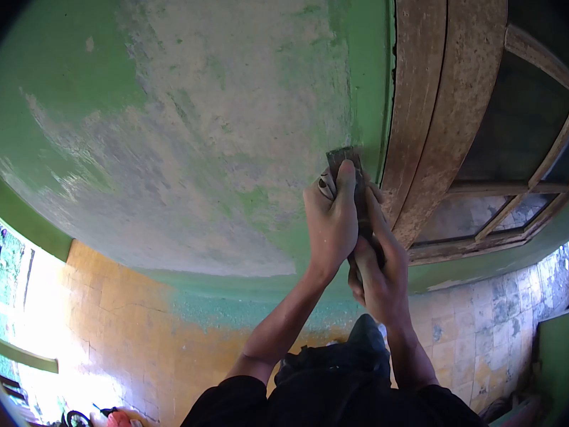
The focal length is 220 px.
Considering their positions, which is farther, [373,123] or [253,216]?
[253,216]

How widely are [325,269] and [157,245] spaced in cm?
57.8

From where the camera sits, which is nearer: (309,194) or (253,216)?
(309,194)

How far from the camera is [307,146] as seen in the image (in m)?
0.244

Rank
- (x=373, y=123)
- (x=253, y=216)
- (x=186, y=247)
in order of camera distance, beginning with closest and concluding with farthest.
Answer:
(x=373, y=123)
(x=253, y=216)
(x=186, y=247)

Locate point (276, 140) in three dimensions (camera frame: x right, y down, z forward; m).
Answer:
(-0.009, -0.083, 0.239)

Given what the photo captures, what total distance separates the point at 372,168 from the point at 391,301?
0.550 ft

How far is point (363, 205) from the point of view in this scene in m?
0.241

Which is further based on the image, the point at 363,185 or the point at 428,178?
the point at 428,178

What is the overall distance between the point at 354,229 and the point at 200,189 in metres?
0.237

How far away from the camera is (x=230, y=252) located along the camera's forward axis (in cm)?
57.5

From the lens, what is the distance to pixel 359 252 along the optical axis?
23.0 centimetres

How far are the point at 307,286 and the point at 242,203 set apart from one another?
17.8 cm

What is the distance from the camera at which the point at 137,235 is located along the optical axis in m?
0.551

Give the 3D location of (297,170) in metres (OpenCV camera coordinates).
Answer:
(0.018, -0.056, 0.282)

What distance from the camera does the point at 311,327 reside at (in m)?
1.329

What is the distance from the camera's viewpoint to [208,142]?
243 mm

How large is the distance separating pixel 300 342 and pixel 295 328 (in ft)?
3.911

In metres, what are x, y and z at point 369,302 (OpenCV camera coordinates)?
(0.094, 0.099, 0.214)

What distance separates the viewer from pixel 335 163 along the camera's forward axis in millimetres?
243

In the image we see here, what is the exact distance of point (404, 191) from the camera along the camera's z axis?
0.988 feet

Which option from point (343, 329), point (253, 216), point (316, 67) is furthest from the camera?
point (343, 329)

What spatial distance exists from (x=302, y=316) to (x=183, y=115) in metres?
0.303
